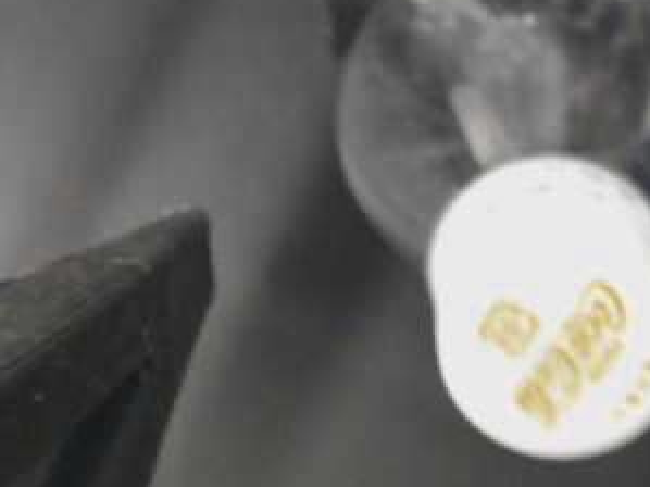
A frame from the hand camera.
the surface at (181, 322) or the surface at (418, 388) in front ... The surface at (181, 322)
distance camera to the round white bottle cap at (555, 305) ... 171 mm
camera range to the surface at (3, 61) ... 366 mm
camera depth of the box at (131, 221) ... No box in view
